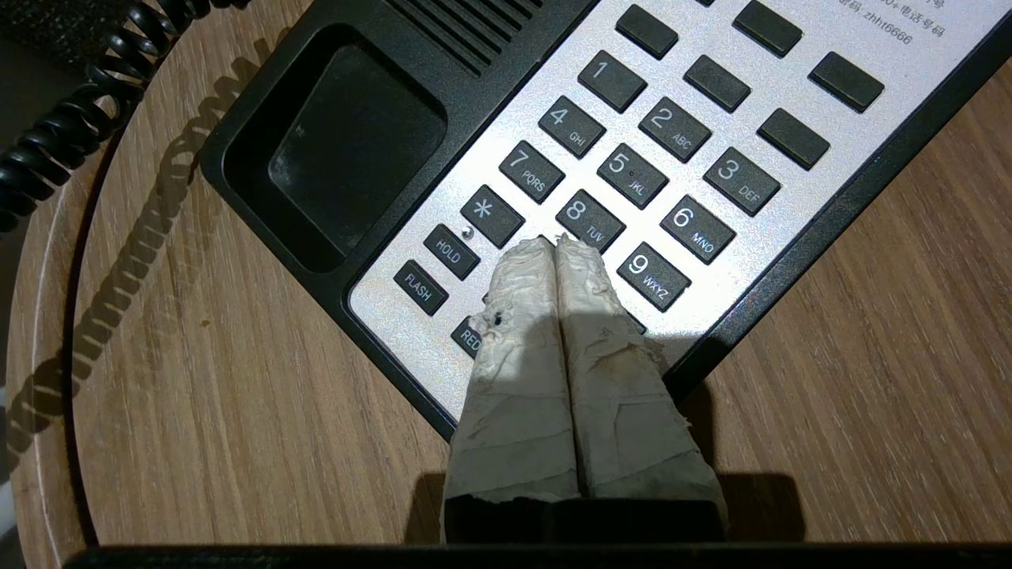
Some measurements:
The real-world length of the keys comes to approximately 1.5 centimeters.
